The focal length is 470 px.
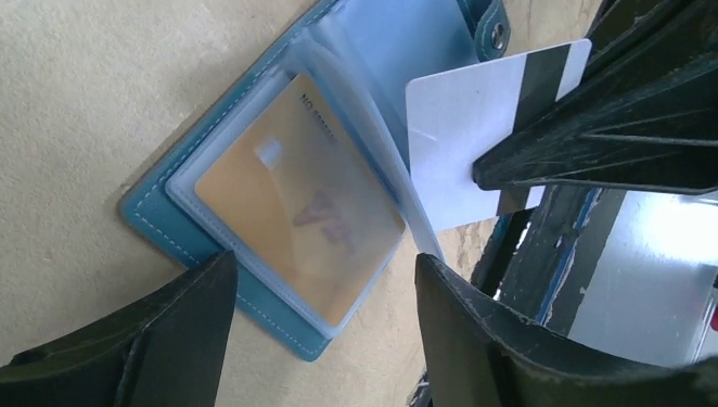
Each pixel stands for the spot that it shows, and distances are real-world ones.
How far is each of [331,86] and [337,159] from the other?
0.026 m

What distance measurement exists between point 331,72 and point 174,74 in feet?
0.165

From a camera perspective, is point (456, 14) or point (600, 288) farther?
point (600, 288)

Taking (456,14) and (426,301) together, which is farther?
(456,14)

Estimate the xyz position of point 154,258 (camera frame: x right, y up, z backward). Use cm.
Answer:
(-6.4, -1.7, -14.4)

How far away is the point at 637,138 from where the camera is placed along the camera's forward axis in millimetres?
146

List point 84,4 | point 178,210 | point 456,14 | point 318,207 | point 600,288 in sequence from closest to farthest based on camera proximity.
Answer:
point 84,4, point 178,210, point 318,207, point 456,14, point 600,288

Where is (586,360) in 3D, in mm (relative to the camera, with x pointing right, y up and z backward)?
(33, -23, -70)

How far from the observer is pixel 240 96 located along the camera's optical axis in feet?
0.480

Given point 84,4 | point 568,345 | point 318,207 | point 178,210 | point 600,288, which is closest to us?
point 568,345

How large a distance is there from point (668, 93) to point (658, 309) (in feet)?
1.481

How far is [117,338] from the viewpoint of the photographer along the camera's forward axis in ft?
0.263

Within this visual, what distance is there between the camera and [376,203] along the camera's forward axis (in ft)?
0.618

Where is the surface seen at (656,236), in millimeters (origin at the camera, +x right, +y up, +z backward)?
(285, -31, -450)

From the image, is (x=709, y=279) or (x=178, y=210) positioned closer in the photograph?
(x=178, y=210)

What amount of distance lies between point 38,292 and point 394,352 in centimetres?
15.9

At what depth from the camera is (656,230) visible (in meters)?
0.447

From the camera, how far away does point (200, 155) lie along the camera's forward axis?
0.453 ft

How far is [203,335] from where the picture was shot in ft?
0.365

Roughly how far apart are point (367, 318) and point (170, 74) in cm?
13.4

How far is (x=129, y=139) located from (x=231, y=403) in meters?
0.104

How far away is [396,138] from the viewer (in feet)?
0.606

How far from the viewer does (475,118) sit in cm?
14.6
